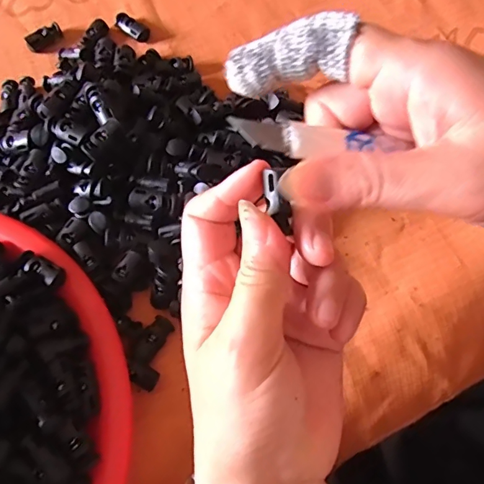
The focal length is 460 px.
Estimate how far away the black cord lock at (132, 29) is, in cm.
34.9
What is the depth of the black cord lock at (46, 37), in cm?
34.5
